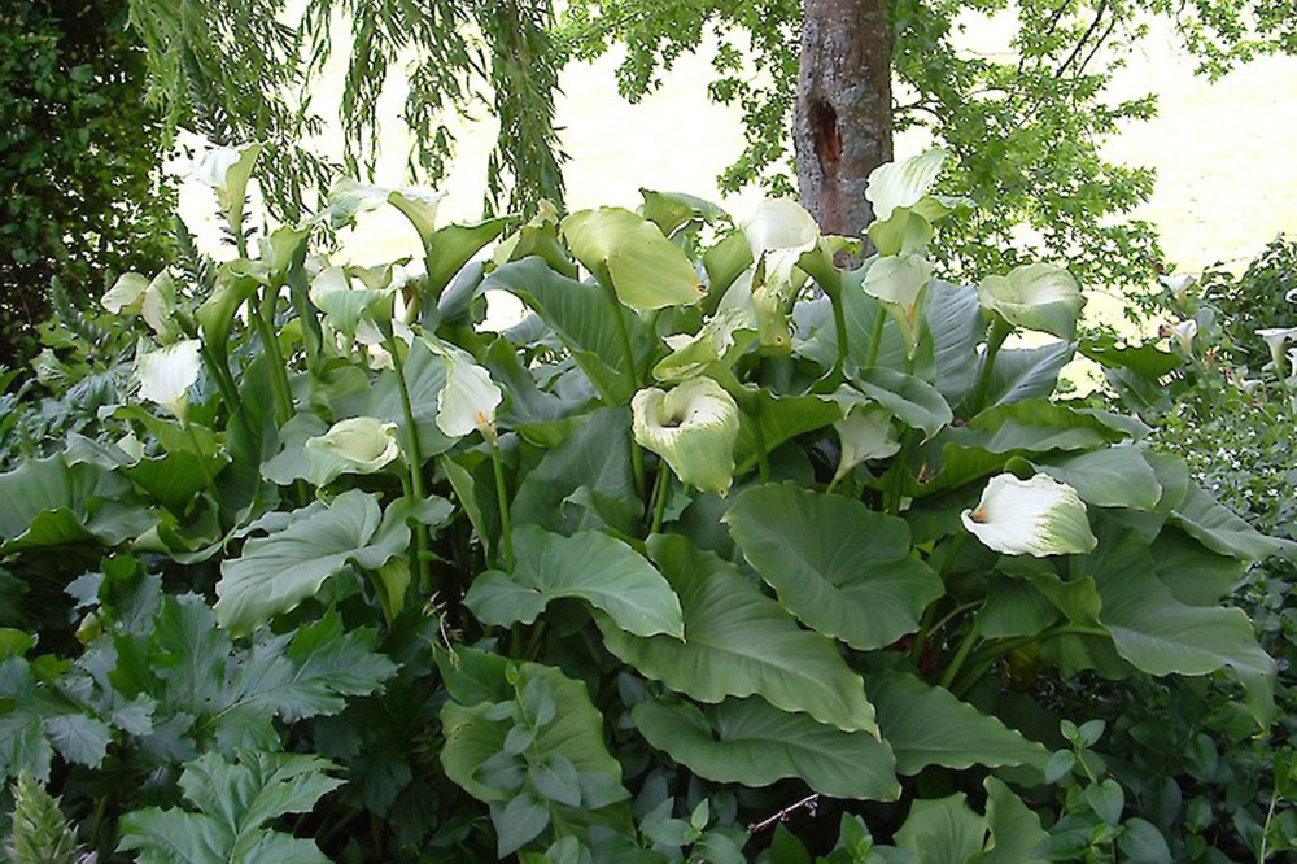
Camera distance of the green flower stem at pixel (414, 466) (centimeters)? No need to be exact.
approximately 246cm
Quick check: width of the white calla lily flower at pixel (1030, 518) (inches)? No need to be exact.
approximately 4in
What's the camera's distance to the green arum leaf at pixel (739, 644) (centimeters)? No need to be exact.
approximately 231cm
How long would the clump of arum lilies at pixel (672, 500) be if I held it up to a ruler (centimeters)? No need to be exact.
approximately 158cm
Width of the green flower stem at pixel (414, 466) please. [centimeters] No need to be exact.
approximately 2cm
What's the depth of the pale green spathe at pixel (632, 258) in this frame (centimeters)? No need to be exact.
approximately 239cm
